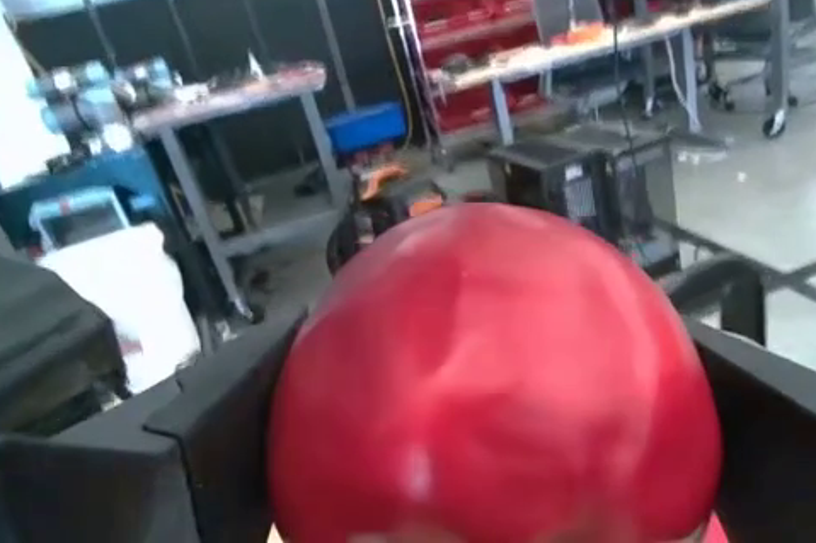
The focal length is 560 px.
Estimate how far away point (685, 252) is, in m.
2.198
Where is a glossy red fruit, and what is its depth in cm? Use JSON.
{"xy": [496, 417], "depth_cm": 6.6}
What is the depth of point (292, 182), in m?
3.011
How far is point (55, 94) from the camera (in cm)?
201.1
